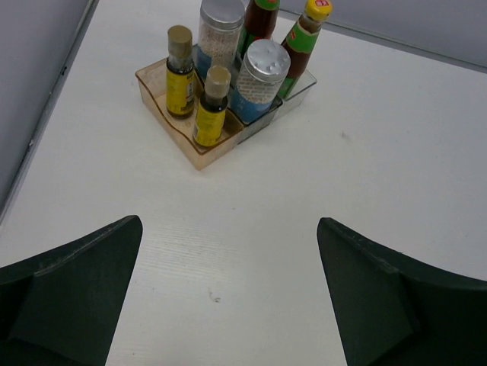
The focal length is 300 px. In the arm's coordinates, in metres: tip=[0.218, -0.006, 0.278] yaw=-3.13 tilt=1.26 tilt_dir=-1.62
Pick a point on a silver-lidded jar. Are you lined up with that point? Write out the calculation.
Silver-lidded jar: at (266, 64)
Going straight down, the gripper lands at: (195, 271)
Gap right in the image ~ 0.062 m
Gap up in the image ~ 0.228 m
Image right, in the arm's axes = (cos(yaw), sin(yaw)) = (cos(-3.13), sin(-3.13)) = (-1.000, -0.012)
Image up, in the arm's axes = (-sin(yaw), cos(yaw)) = (0.012, -1.000)
Move = gap right * image right + gap up * image up = 0.062 * (-1.000, -0.012) + 0.228 * (0.012, -1.000) = (-0.059, -0.229) m
New position = tip + move = (0.218, -0.006) + (-0.059, -0.229) = (0.159, -0.235) m
Length of the move = sqrt((-0.059)**2 + (-0.229)**2) = 0.236 m
Lined up (within 0.02 m)? 0.236 >= 0.02, so no
